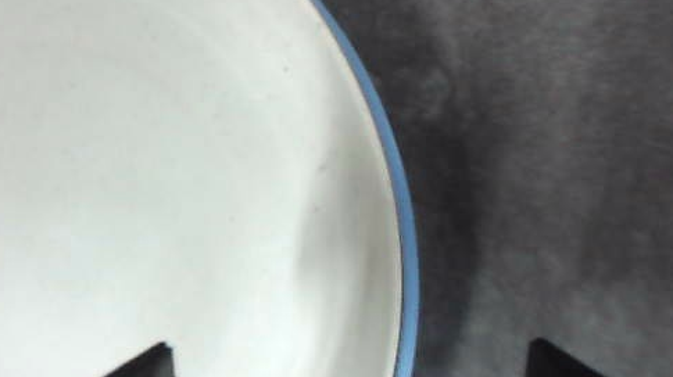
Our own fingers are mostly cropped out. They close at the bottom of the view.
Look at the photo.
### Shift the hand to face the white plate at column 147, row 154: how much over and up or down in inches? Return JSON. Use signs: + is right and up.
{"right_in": -2.2, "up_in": 0.9}

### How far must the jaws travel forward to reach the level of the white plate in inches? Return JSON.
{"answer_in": 2.6}

